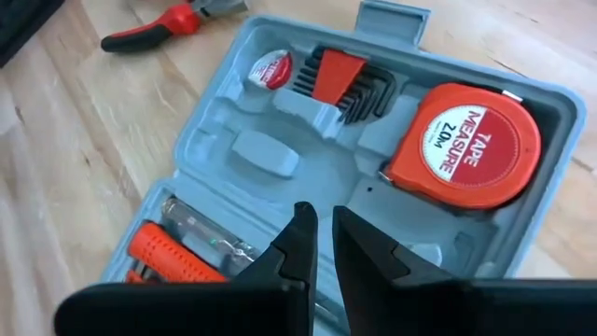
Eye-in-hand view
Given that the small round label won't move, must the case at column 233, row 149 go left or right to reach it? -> right
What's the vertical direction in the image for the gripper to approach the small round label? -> up
